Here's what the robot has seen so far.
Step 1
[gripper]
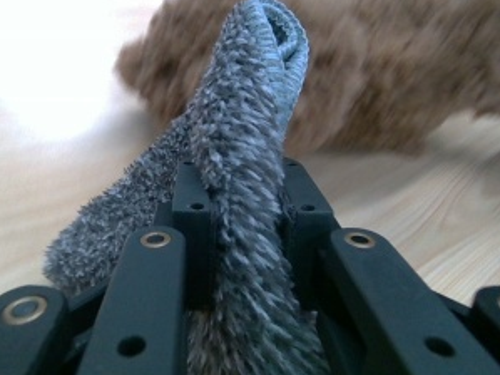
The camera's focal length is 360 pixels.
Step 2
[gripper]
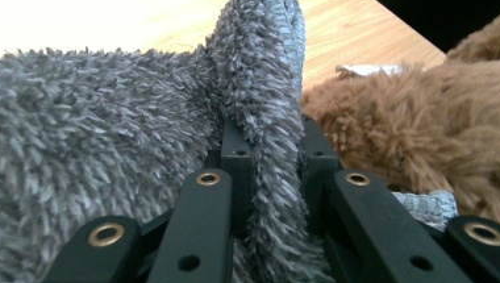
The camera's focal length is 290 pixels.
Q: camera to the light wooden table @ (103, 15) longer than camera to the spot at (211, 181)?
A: yes
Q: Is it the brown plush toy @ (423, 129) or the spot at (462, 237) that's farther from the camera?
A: the brown plush toy @ (423, 129)
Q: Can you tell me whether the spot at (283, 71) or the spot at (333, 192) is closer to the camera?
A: the spot at (333, 192)
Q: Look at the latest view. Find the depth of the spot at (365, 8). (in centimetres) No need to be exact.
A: 41 cm
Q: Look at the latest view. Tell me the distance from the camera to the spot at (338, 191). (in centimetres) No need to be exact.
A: 7 cm
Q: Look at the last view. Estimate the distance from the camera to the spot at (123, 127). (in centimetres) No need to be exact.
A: 10 cm
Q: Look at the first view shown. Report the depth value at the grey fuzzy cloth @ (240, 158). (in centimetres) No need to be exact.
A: 9 cm
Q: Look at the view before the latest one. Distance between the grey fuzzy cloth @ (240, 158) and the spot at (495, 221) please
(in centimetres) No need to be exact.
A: 27 cm
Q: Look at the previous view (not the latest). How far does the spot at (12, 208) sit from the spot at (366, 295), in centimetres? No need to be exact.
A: 19 cm
